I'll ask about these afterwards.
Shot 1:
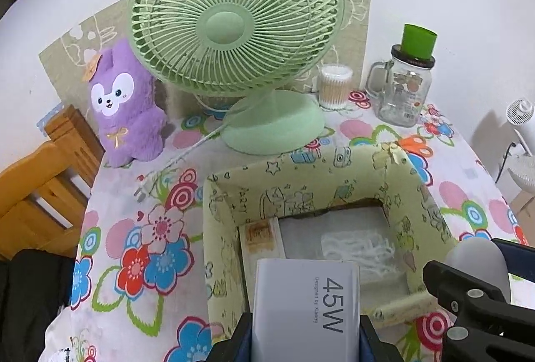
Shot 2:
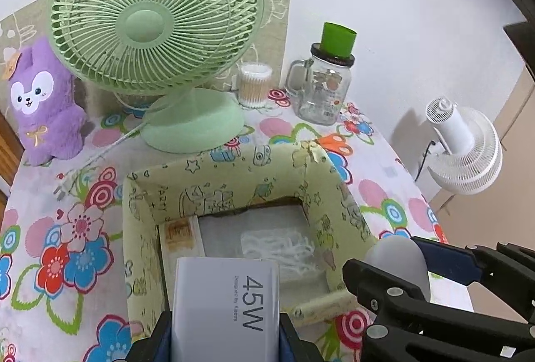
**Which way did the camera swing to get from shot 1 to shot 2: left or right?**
Right.

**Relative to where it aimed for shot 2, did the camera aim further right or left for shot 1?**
Left.

